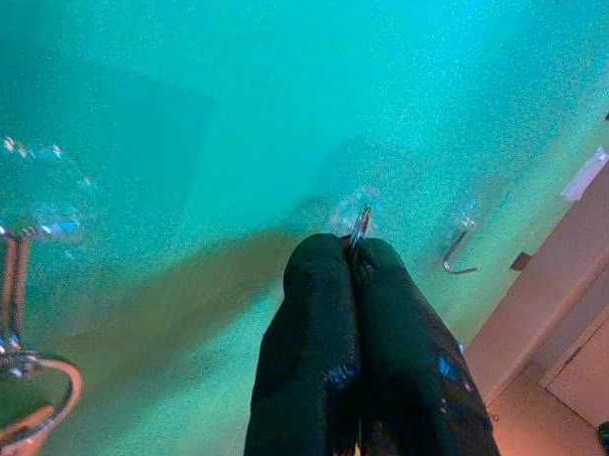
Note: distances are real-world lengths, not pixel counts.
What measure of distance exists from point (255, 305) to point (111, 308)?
0.133 feet

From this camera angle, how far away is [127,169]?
0.07 m

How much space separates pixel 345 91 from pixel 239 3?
3.3cm

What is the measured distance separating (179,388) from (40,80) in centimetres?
8.9

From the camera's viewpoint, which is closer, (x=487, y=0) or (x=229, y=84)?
(x=229, y=84)

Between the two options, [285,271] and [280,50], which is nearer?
[280,50]

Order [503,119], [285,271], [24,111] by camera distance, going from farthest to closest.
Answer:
[503,119], [285,271], [24,111]

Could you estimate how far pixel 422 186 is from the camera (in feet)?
0.46

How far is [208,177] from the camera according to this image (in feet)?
0.26

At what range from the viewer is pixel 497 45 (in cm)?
12.2

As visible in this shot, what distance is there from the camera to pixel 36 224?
0.211ft

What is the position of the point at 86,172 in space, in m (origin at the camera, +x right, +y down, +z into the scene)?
(-0.035, -0.009, 0.065)

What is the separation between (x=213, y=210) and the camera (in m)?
0.09

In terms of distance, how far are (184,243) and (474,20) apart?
9.5 centimetres

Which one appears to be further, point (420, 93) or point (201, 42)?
point (420, 93)

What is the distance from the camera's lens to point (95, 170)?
2.58 inches

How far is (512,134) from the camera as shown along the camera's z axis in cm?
17.3

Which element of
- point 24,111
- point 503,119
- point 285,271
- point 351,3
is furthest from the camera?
point 503,119

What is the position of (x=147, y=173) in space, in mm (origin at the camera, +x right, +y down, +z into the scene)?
(-28, -10, 71)

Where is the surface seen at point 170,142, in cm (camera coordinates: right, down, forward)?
(-2.3, -1.5, 7.1)

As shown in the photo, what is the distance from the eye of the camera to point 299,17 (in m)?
0.07

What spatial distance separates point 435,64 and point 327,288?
0.222 ft

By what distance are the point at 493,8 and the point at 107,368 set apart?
134 mm
